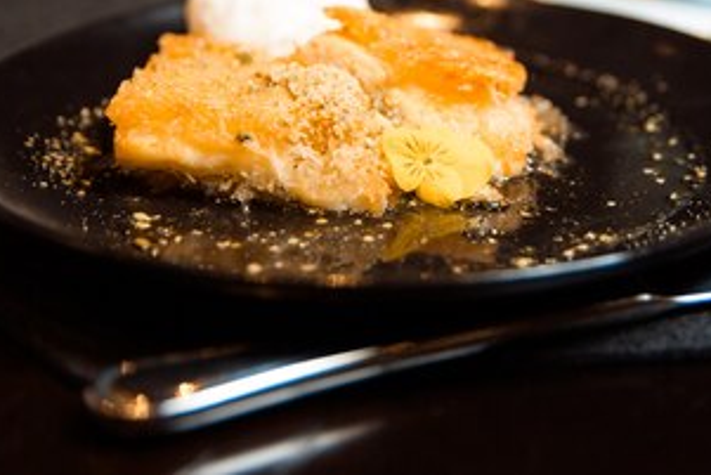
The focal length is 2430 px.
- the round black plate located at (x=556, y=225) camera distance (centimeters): 55
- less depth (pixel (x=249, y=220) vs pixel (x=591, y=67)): pixel (x=249, y=220)
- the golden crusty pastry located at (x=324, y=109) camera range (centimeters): 57
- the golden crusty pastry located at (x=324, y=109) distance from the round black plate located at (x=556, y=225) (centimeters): 6
